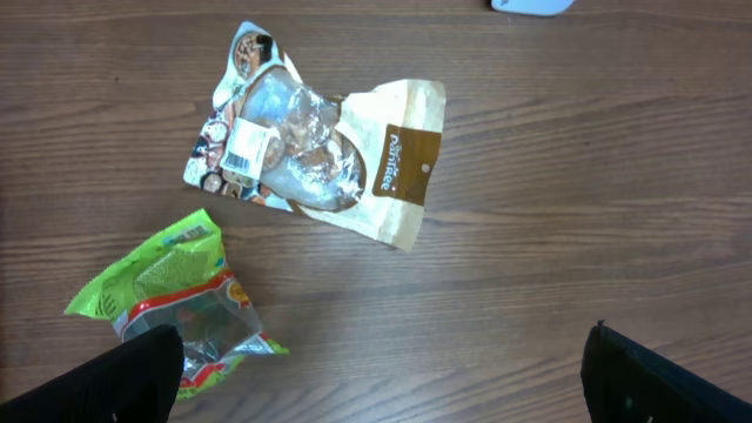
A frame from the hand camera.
What distance lies between the white barcode label at <241, 162> and the tips of the gripper? Give it in mm. No need to be exact. Answer: 287
is the gripper right of the snack bag at <324, 158>
Answer yes or no. Answer: Yes
The snack bag at <324, 158> — how far ahead of the fingertips along the approach axis? Give it in mm. No need to be exact. Answer: 270
